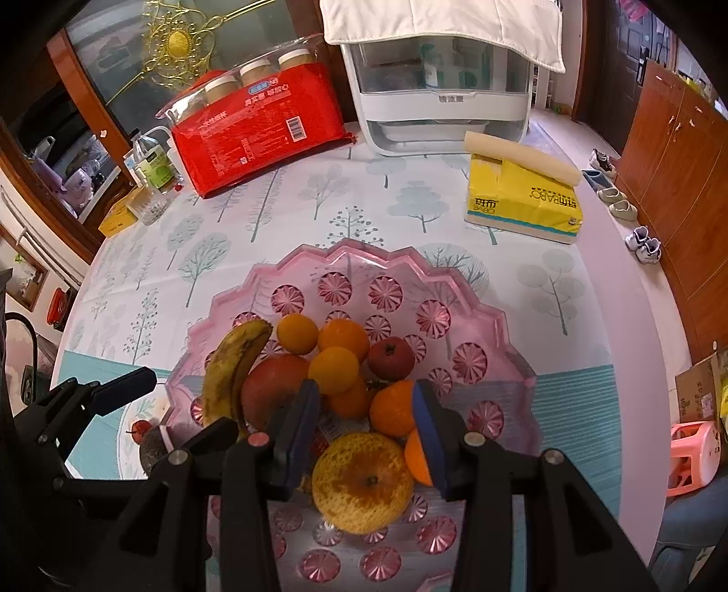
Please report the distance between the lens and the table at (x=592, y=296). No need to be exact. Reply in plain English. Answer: I'd estimate 223 mm.
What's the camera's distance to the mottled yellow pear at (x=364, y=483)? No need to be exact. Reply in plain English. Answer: That's 140 mm.
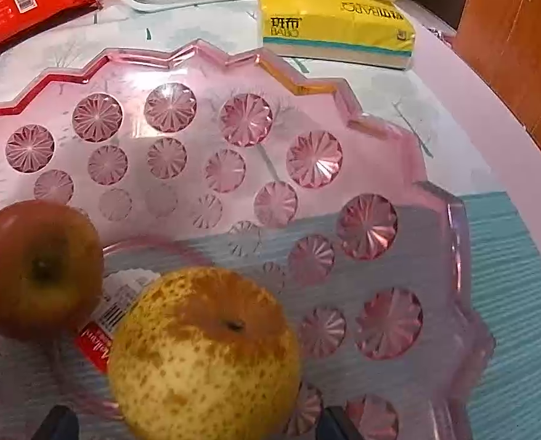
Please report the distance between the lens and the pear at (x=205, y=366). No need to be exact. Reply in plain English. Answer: I'd estimate 94 mm.
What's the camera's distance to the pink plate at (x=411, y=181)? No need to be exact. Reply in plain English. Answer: That's 150 mm.
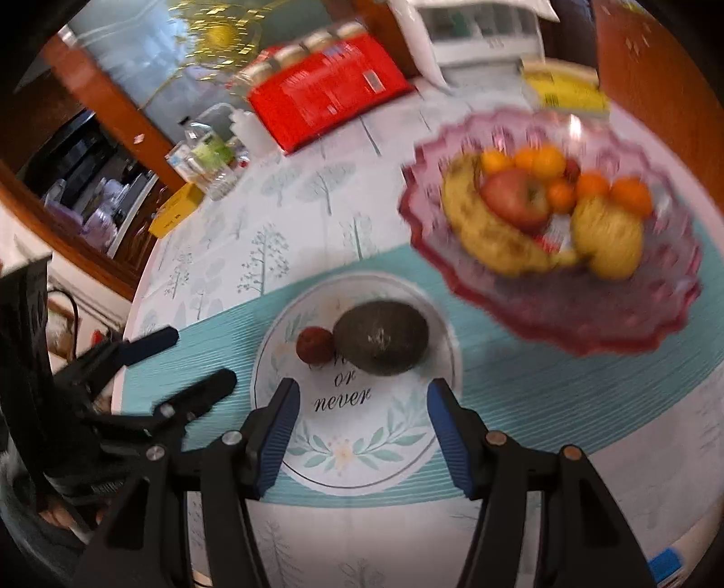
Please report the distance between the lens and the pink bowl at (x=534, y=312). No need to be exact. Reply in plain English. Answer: I'd estimate 144 mm.
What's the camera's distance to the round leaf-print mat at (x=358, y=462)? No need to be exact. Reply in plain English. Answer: That's 194 mm.
